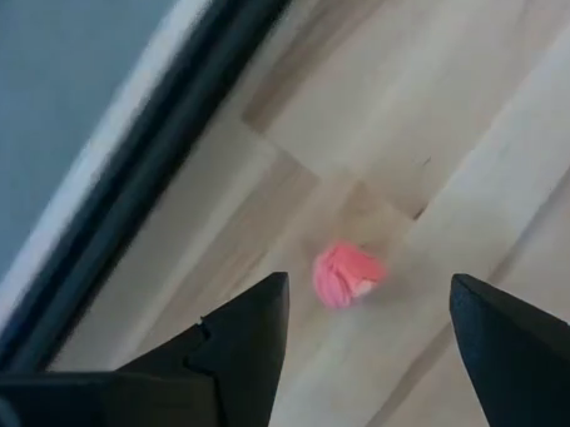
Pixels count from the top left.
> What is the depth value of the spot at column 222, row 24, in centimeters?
18.7 centimeters
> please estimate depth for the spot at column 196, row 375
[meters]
0.058 meters
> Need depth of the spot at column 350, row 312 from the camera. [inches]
7.2 inches
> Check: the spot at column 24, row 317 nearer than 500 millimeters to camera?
Yes
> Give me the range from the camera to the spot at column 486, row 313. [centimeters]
8.0 centimeters
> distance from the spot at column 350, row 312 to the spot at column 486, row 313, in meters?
0.106 meters
